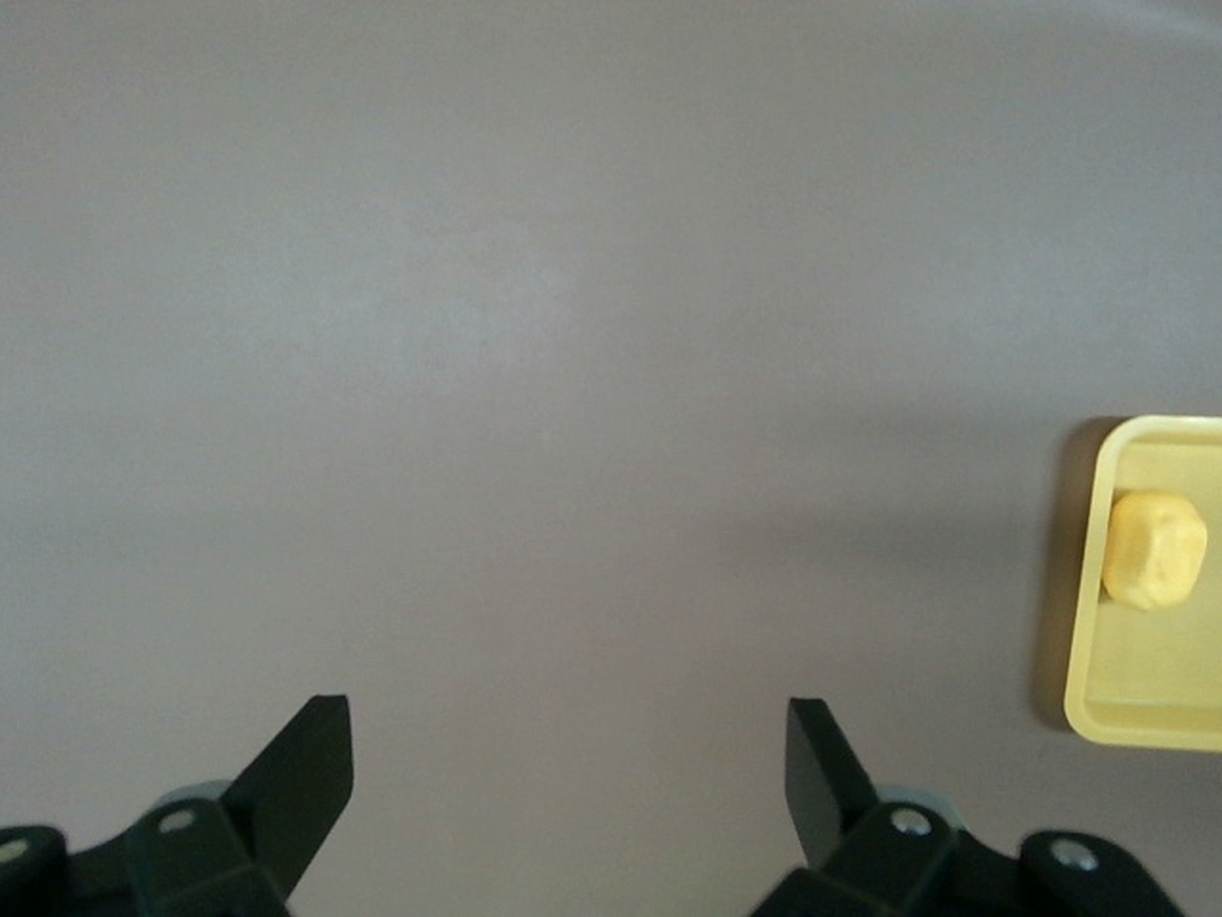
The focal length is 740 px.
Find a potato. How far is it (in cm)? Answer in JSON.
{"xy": [1156, 549], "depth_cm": 53.0}
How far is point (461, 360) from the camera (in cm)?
58.4
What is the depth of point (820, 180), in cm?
54.8
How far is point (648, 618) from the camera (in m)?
0.60
